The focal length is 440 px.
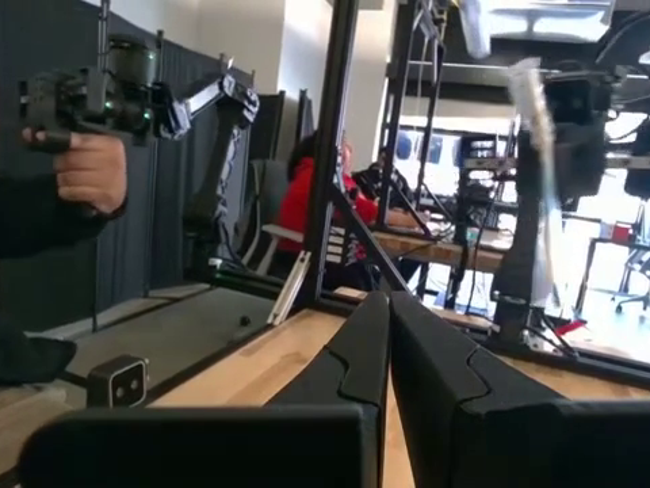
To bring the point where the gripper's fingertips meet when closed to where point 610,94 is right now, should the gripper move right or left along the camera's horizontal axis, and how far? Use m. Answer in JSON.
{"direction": "right", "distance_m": 0.249}

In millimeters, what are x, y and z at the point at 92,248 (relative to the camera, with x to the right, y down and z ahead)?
(-1328, 26, 2607)

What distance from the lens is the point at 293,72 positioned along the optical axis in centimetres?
372.3

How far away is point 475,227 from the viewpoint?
1.73 metres

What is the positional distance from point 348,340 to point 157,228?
3.19 m

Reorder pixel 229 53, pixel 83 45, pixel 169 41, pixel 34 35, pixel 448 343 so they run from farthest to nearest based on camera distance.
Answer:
1. pixel 229 53
2. pixel 169 41
3. pixel 83 45
4. pixel 34 35
5. pixel 448 343

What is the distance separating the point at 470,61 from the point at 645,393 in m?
3.73

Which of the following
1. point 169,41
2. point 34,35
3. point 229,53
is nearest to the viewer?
point 34,35

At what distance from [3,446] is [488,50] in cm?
415.4

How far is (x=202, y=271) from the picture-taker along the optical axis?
91.0 cm

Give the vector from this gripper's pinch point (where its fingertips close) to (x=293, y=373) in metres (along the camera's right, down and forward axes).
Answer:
(-0.057, 0.148, 0.461)

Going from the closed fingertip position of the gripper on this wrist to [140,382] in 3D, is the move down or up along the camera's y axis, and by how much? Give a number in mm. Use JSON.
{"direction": "down", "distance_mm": 121}

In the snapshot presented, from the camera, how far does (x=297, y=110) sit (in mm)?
3657

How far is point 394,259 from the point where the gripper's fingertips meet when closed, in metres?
1.68

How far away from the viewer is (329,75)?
2.448 feet

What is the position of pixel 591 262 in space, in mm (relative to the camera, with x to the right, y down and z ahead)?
(2194, 150, 3461)

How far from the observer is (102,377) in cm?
41.7

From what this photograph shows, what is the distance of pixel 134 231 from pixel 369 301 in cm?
303.1

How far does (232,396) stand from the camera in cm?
50.1

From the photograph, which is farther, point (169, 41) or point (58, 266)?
point (169, 41)

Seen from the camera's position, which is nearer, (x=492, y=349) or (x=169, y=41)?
(x=492, y=349)

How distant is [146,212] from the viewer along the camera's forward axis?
9.680 feet

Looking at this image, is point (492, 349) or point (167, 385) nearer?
point (167, 385)

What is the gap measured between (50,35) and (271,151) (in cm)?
171.7

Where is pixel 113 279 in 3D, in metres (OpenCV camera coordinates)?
(-1.292, 0.219, 2.778)

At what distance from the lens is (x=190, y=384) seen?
518 millimetres

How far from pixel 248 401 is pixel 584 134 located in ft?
1.40
